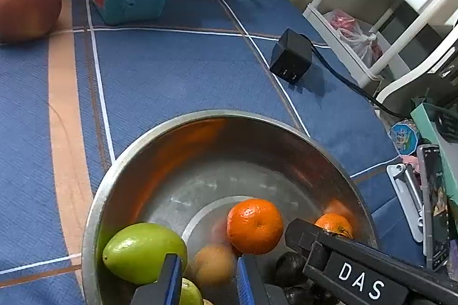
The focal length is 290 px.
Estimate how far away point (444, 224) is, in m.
0.283
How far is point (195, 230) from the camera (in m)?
0.202
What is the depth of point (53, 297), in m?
0.148
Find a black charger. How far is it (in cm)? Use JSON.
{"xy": [289, 62], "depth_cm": 29.5}
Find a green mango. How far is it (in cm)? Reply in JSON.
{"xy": [143, 252], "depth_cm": 14.5}
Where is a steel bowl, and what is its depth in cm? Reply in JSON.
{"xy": [150, 157], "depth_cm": 18.4}
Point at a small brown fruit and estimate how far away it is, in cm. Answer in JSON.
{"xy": [213, 263], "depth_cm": 18.6}
